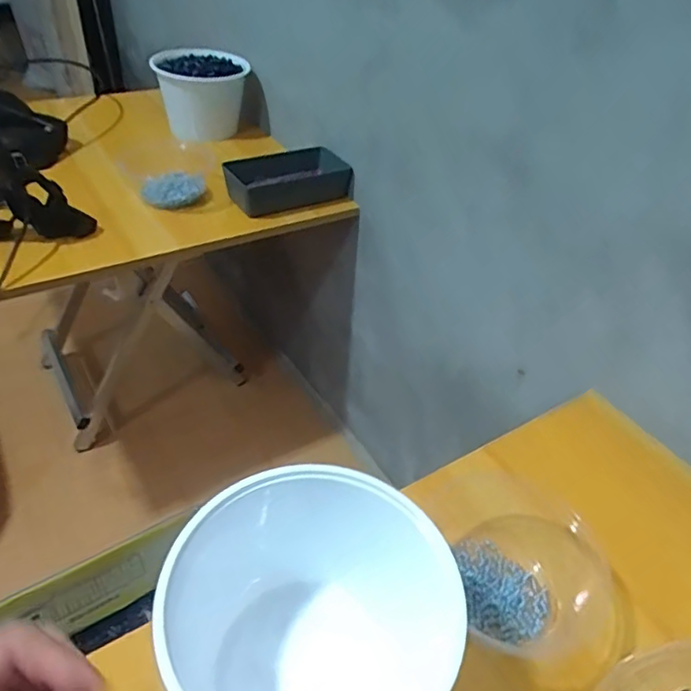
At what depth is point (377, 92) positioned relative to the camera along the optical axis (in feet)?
2.710

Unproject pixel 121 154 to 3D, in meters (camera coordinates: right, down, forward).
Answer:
(-0.379, -0.323, 0.980)

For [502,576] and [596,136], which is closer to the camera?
[502,576]

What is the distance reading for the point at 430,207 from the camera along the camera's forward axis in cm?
77.9

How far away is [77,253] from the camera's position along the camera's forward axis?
0.745 metres

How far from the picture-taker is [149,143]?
3.229 feet

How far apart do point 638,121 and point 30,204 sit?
2.321 feet

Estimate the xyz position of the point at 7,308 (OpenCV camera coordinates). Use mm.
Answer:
(-714, -77, 1224)

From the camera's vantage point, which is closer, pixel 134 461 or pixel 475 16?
pixel 475 16

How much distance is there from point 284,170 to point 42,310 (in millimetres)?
692

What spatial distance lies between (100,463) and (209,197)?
58.5cm

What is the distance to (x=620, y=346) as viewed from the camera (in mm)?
586

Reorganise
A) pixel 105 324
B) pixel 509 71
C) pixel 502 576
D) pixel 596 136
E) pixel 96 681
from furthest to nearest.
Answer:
pixel 105 324 → pixel 509 71 → pixel 596 136 → pixel 502 576 → pixel 96 681

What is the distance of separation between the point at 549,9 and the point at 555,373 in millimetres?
371

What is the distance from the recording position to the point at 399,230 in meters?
0.864

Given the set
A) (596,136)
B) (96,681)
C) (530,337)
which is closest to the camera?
(96,681)

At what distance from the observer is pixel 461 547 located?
0.469 metres

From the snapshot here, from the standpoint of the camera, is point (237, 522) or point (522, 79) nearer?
point (237, 522)

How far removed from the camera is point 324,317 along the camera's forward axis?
1191mm

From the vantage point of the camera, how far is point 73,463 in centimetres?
111.6

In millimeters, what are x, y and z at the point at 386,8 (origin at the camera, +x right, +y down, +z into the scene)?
(54, -441, 757)

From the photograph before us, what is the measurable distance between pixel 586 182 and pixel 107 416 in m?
0.988

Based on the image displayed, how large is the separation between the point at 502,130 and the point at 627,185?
163mm
